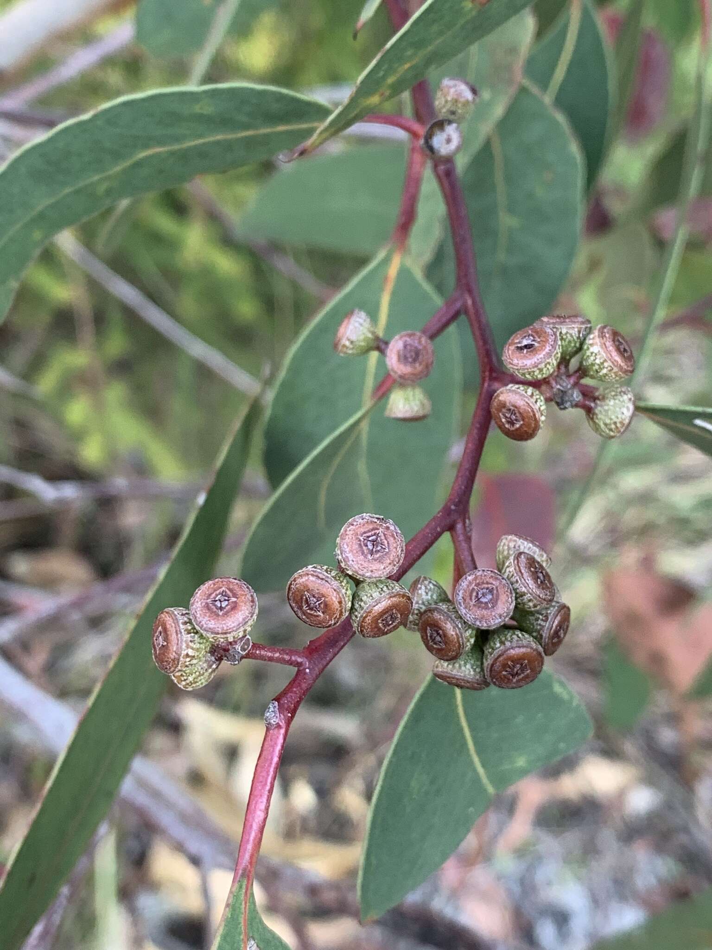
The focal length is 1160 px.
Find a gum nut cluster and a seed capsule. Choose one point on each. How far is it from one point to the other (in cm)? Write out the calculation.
Gum nut cluster: at (492, 619), depth ≈ 11.1 cm
Seed capsule: at (182, 650), depth ≈ 10.8 cm
Difference across the image ≈ 2.9 cm
Depth difference = 11.1 − 10.8 = 0.3 cm
Distance = √(difference across the image² + depth difference²) = √(2.9² + 0.3²) = 2.9 cm
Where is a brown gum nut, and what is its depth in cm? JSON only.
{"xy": [224, 608], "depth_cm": 10.7}
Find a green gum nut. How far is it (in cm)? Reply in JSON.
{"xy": [424, 599], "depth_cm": 11.8}
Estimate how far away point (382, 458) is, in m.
0.174
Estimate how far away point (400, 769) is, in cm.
13.0
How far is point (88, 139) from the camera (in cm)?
12.6
